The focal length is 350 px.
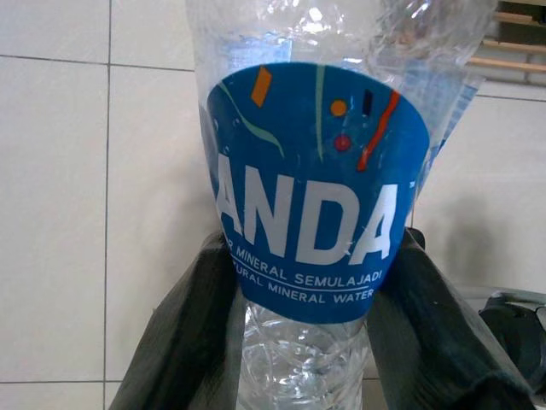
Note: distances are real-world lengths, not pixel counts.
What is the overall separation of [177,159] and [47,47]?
0.269 meters

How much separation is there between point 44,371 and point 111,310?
0.510 ft

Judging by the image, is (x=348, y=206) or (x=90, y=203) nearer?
(x=348, y=206)

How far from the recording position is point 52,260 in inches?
22.75

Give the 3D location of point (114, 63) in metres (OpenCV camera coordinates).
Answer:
(-0.261, -0.231, 0.566)

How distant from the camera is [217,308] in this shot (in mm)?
62

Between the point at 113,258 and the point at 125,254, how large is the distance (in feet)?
0.068

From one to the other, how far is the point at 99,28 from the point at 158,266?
0.401 metres

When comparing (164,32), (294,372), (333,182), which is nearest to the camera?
(333,182)

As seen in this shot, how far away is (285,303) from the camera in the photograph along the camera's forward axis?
6.6 centimetres

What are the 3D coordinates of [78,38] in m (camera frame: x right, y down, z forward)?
(-0.316, -0.270, 0.559)

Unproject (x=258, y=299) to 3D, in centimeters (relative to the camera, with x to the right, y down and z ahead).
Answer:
(-0.3, 1.9, 6.9)

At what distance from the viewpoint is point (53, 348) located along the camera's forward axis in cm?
59.3

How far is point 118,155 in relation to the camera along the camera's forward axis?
578 millimetres

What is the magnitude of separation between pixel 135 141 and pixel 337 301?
583mm

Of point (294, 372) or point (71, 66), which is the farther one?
point (71, 66)

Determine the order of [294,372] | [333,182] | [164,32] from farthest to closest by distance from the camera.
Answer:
[164,32], [294,372], [333,182]

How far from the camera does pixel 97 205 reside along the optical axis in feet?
1.890

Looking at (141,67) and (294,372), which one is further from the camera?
(141,67)

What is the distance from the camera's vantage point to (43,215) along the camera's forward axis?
1.869 feet

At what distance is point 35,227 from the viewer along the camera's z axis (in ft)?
1.868

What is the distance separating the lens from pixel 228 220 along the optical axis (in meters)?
0.067

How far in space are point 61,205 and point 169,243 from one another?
18.4cm
